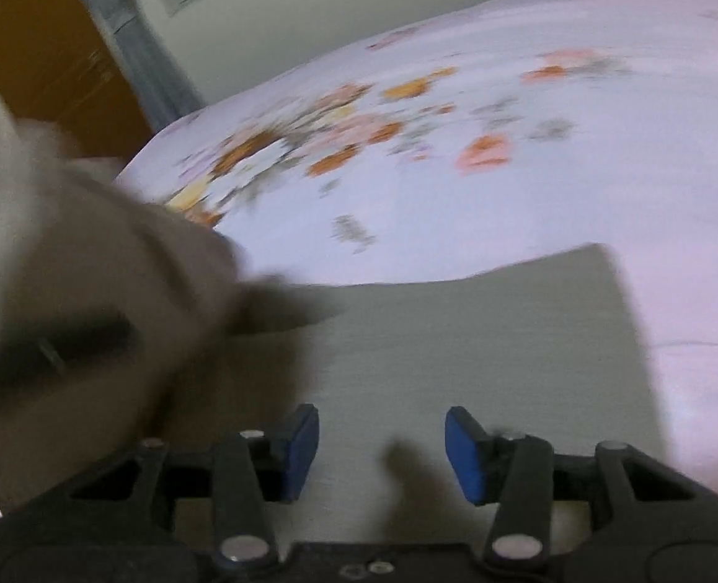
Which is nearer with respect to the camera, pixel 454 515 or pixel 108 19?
pixel 454 515

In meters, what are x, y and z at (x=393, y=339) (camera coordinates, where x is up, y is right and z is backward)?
(-0.027, 0.019, -0.256)

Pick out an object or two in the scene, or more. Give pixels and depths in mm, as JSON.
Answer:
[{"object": "pink floral bed sheet", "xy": [611, 147], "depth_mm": 314}, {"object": "wooden door", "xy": [41, 41], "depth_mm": 1662}]

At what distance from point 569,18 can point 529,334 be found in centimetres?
64.3

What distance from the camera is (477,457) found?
9.5cm

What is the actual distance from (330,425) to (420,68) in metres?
0.60

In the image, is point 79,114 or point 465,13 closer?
point 465,13

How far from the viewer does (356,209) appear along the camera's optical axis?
396 millimetres

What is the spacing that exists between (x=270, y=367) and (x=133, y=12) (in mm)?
2032

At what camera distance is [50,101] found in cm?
189.3

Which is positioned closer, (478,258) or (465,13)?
(478,258)

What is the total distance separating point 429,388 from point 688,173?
0.790 feet

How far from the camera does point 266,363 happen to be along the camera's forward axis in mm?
280

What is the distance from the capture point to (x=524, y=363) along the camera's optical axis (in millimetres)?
211

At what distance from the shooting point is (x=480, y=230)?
311 millimetres

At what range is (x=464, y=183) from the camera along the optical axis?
1.191 feet

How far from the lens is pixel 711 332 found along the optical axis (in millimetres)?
179

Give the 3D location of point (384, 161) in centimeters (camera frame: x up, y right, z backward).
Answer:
(12.9, 2.4, -44.5)
